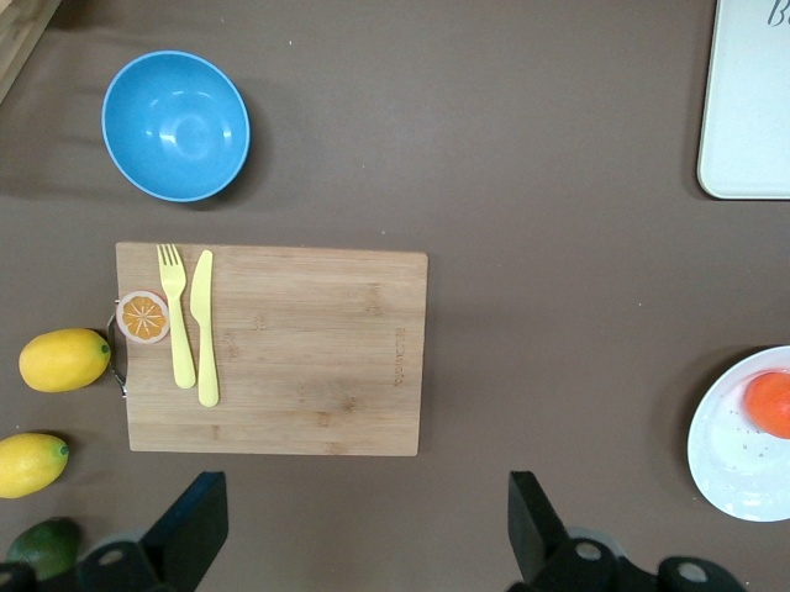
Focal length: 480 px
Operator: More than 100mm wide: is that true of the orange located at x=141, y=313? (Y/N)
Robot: N
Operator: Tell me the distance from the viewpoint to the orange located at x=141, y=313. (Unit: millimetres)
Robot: I'd say 504mm.
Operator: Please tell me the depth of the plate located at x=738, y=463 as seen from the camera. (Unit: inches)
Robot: Close to 23.4in.
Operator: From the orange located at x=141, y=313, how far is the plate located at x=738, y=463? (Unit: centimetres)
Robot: Approximately 72.9cm.
